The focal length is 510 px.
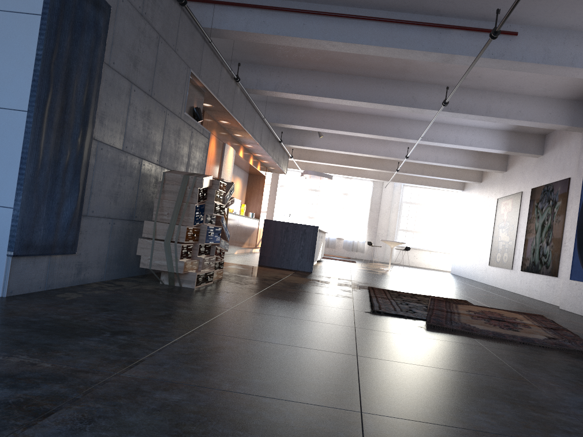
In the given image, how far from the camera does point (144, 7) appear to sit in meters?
5.36

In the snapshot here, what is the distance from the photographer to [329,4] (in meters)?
7.18

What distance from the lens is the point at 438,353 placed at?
3692 mm

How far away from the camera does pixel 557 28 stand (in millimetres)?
6824

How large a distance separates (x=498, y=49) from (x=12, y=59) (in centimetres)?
586

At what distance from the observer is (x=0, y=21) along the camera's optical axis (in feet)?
12.6

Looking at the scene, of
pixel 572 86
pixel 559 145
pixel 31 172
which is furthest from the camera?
pixel 559 145

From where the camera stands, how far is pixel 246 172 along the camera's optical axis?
15.9 metres

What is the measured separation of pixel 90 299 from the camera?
4.10 meters

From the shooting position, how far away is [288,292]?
6356mm

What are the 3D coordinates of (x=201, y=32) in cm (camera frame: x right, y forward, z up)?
(-123, 716, 256)

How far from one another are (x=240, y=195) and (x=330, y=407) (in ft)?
44.8

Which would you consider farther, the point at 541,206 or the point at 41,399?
the point at 541,206

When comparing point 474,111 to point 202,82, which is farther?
point 474,111

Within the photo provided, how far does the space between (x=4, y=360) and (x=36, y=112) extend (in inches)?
83.5

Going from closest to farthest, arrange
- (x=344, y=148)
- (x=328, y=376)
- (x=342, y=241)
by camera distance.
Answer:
1. (x=328, y=376)
2. (x=344, y=148)
3. (x=342, y=241)

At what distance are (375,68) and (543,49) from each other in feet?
10.6

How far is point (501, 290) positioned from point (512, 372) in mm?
10554

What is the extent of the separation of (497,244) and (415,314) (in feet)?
34.5

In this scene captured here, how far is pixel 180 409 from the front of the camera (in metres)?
1.97

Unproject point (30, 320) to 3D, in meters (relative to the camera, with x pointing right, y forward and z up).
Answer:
(-1.57, 3.14, -0.61)

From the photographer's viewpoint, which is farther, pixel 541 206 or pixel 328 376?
pixel 541 206

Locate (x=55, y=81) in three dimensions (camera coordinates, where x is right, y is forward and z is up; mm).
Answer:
(-1782, 3978, 1034)
